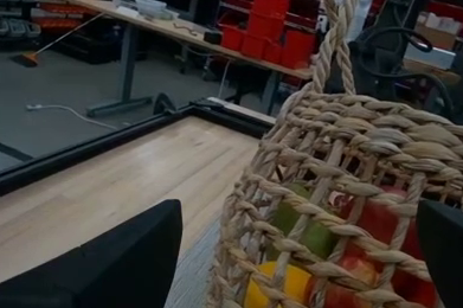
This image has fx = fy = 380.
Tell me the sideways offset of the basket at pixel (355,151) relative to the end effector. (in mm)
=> right: 33 mm
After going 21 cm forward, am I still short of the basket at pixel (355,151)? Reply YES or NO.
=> NO
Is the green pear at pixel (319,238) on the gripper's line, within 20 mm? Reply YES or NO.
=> NO
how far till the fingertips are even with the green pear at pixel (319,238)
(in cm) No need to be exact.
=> 7 cm
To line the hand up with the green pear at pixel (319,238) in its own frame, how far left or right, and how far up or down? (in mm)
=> right: 14 mm, down: 52 mm
